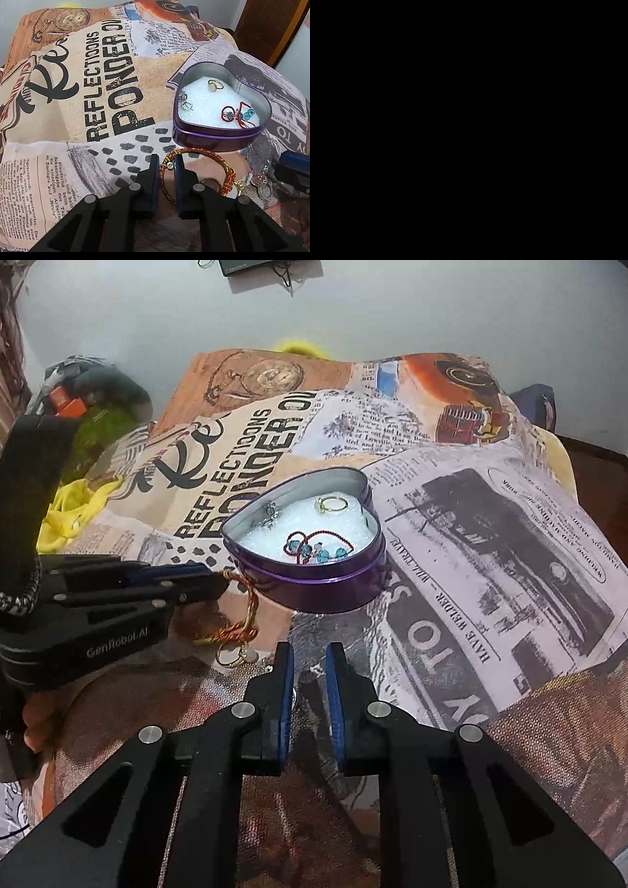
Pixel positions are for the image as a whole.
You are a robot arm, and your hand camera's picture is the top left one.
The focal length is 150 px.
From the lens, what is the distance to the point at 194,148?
0.13m

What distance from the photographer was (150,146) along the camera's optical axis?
5.11 inches

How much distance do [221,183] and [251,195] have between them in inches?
1.38

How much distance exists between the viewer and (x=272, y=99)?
158mm

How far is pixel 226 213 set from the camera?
5.8cm

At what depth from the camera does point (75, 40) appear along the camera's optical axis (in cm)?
20.3

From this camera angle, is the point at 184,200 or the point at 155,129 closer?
the point at 184,200

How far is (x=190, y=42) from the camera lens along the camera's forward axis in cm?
26.2

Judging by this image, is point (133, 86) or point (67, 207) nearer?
point (67, 207)

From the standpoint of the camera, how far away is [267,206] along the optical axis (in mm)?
91

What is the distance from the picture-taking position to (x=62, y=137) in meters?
0.12

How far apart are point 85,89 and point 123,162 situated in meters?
0.11

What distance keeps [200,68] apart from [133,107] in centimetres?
8.8

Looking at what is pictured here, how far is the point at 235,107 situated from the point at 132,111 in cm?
10.6

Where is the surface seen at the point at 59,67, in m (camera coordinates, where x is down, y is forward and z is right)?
(-0.086, 0.174, -0.148)

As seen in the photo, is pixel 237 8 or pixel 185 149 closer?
pixel 185 149

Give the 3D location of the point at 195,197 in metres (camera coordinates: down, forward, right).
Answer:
(0.040, 0.072, 0.022)

